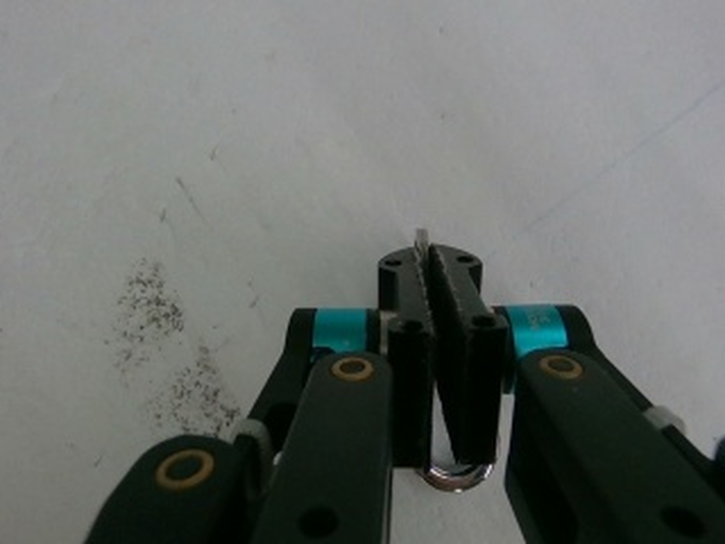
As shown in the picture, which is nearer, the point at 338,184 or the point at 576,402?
the point at 576,402

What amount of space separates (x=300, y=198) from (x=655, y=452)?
10.1 centimetres

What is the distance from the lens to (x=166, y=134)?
13.4 cm

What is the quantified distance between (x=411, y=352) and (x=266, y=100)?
0.296 ft

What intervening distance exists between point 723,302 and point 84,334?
0.547 feet

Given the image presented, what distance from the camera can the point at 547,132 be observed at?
133mm

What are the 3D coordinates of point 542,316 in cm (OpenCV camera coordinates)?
(3.0, 0.7, 8.1)

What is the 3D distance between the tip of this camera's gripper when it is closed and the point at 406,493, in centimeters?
4.8

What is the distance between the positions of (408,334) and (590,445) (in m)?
0.030

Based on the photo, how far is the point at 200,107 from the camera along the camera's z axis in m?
0.135

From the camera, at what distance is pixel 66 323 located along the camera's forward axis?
12.8cm

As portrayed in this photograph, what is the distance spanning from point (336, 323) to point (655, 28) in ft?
0.420

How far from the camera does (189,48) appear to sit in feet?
0.449

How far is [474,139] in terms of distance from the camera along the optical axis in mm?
133

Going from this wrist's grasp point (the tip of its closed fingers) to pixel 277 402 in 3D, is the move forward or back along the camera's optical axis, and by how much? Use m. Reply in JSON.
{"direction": "back", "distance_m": 0.039}

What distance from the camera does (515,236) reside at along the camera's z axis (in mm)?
129

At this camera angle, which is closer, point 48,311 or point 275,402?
point 275,402

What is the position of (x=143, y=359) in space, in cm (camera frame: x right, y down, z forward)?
(-5.6, 2.2, 12.7)

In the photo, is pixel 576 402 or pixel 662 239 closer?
pixel 576 402

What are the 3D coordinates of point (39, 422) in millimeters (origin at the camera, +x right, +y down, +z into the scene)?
(-81, 38, 125)

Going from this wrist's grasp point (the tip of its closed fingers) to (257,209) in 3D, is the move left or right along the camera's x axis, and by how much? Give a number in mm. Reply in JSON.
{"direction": "left", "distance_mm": 39}

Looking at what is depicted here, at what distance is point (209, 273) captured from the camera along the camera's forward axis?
0.424 ft

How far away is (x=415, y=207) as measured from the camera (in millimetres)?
131

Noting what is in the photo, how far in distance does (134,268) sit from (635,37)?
15.1cm

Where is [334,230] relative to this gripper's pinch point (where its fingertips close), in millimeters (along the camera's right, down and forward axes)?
(-19, -17, 18)
